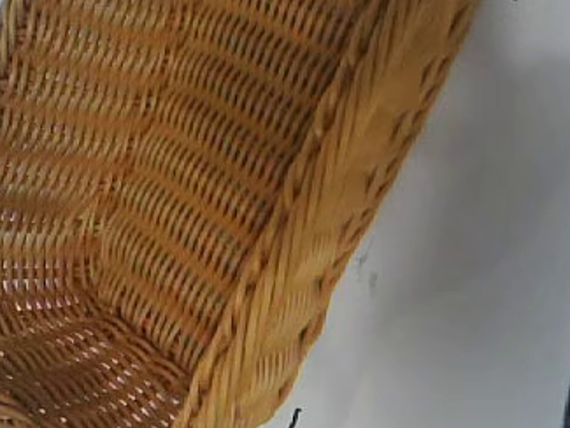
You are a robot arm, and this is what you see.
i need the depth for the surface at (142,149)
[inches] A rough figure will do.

16 inches or so.

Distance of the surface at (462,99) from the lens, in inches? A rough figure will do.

The camera is 13 inches from the surface at (462,99).

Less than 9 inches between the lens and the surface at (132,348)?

no

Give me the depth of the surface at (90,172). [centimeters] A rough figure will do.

I'd say 41 centimeters.

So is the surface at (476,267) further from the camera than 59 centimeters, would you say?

no

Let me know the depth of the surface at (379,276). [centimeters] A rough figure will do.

It's about 34 centimeters away.

